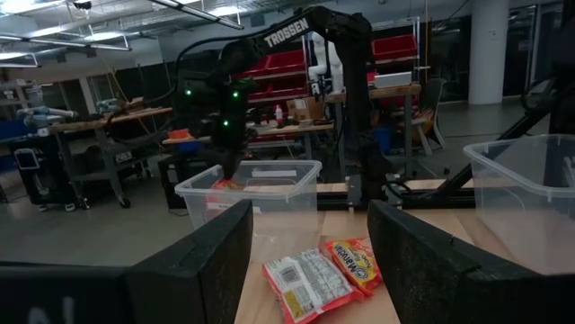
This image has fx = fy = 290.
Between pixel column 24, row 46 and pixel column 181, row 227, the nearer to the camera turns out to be pixel column 181, row 227.
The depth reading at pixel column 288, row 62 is 4.1 meters.
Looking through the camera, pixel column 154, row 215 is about 3.0 meters away.
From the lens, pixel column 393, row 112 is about 2.9 meters away.
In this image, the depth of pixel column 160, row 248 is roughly 2.4 meters.
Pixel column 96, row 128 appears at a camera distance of 3.2 meters.
